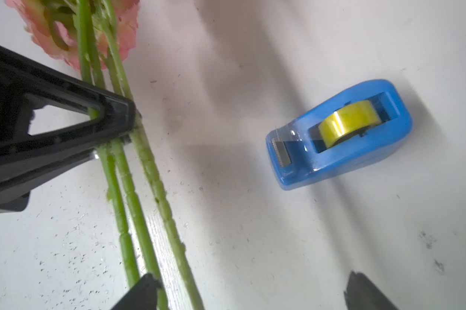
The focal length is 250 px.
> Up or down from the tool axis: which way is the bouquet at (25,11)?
It's up.
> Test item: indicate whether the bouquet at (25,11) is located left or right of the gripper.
Left, no doubt.
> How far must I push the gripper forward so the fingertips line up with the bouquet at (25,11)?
About 4.0 inches.
